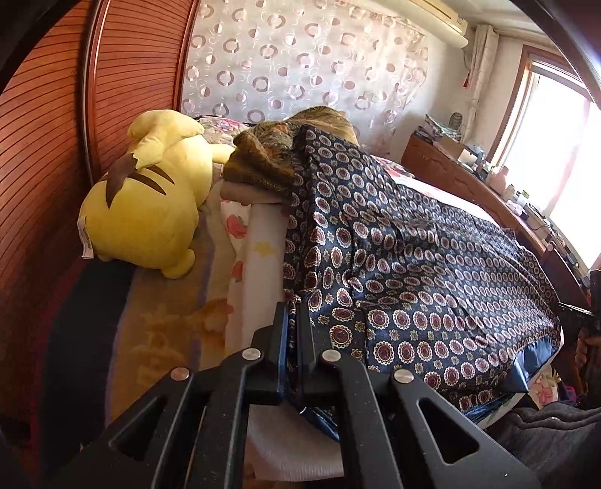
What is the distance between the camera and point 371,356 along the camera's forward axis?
126mm

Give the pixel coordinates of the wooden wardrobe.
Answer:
(44, 151)

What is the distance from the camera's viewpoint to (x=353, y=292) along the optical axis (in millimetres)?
163

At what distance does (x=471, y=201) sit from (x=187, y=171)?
1.79 metres

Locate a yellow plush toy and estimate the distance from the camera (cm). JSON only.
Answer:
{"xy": [146, 203], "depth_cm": 30.9}

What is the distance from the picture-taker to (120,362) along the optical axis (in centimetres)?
26.9

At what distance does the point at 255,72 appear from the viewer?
1467 mm

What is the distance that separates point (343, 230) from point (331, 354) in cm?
11.7

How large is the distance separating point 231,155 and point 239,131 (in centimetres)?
107.9

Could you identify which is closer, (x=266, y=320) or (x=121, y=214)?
(x=266, y=320)

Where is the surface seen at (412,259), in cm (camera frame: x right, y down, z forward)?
(11.4, 0.5, 20.7)

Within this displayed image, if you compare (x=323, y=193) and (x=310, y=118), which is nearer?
(x=323, y=193)

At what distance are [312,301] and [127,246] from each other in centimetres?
33.1

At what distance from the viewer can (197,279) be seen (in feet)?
1.42

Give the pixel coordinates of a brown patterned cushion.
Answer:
[271, 151]

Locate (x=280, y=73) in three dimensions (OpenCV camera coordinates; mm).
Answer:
(-120, -1486, 1501)

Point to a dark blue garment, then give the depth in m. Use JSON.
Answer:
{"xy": [412, 263], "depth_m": 0.204}

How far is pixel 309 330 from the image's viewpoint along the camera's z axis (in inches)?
3.72

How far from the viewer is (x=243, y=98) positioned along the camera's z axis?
63.69 inches

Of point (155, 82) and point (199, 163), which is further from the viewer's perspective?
point (155, 82)

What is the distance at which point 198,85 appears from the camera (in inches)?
57.36
